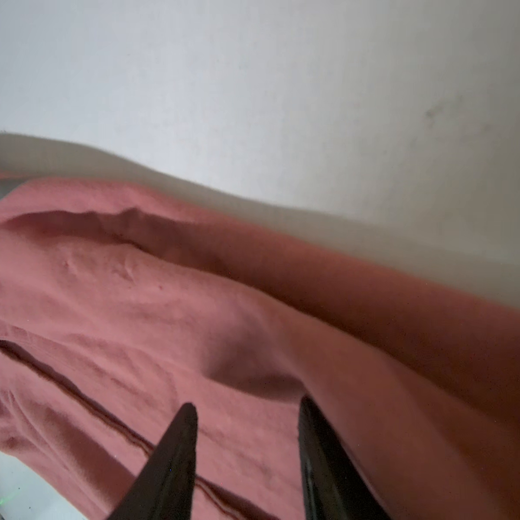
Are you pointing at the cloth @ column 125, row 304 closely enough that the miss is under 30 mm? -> nope
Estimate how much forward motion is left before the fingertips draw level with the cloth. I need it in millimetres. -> 29
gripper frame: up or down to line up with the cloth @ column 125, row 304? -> up
